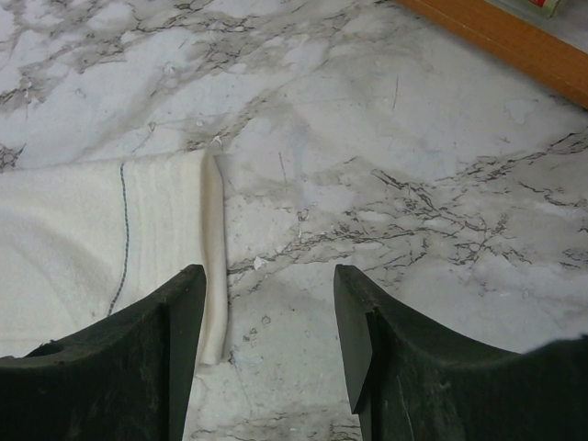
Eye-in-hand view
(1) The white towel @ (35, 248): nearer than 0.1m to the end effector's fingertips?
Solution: No
